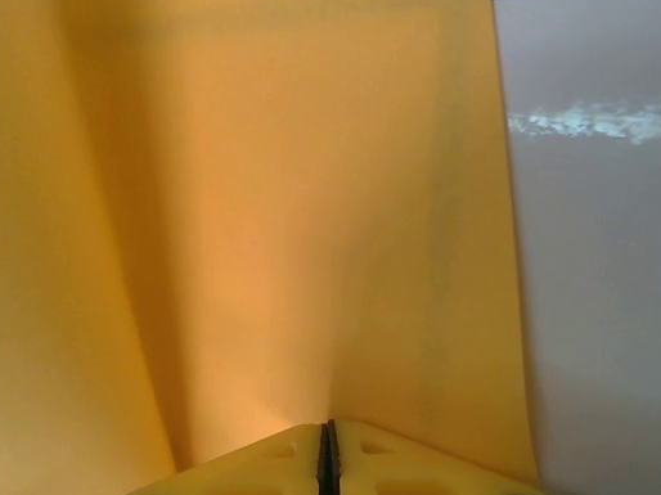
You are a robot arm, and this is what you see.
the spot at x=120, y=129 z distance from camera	113 millimeters
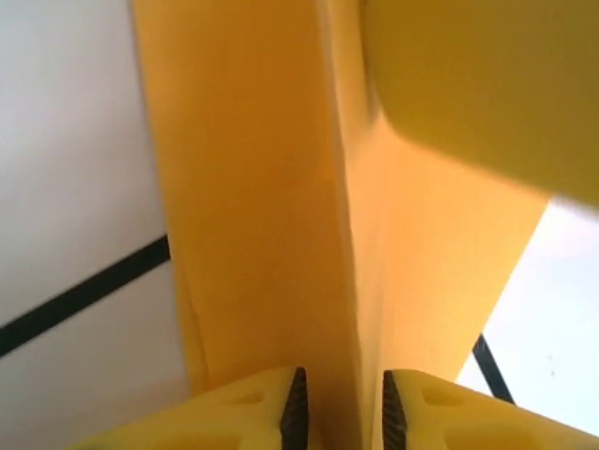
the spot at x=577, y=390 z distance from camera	125 millimeters
